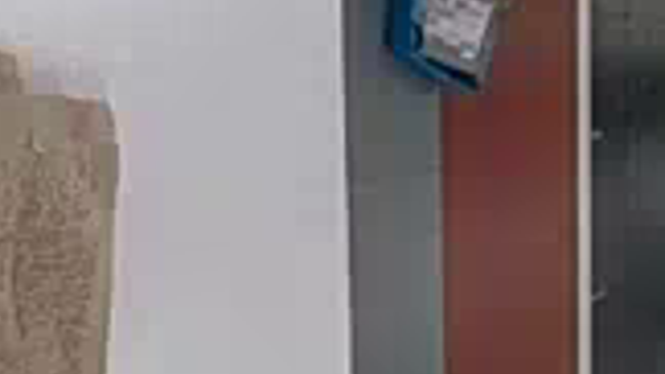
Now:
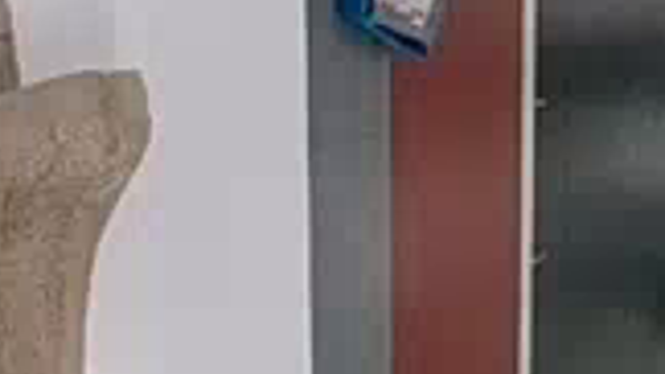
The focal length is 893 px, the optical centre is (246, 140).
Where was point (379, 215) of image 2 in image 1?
[430, 251]
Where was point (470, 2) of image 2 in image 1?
[521, 33]
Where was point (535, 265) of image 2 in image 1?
[594, 300]
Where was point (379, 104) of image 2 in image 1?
[429, 138]
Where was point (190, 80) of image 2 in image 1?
[218, 132]
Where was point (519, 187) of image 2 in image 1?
[575, 221]
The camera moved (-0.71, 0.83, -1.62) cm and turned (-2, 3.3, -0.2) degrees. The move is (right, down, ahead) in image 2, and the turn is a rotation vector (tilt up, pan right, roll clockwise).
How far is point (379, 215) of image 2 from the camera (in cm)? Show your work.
Same point in image 1: (430, 251)
Lens distortion: small
Corrected for the turn = (430, 251) rotated by (2, -3.3, 0.2) degrees = (376, 219)
Parallax in y = 219 - 215 = 4 px, too small to triangulate
Estimated depth: about 208.4 cm
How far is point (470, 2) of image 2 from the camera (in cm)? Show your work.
Same point in image 1: (521, 33)
Lens distortion: small
Corrected for the turn = (521, 33) rotated by (2, -3.3, 0.2) degrees = (467, 4)
Parallax in x = 467 - 470 = -3 px, too small to triangulate
Estimated depth: about 243.8 cm
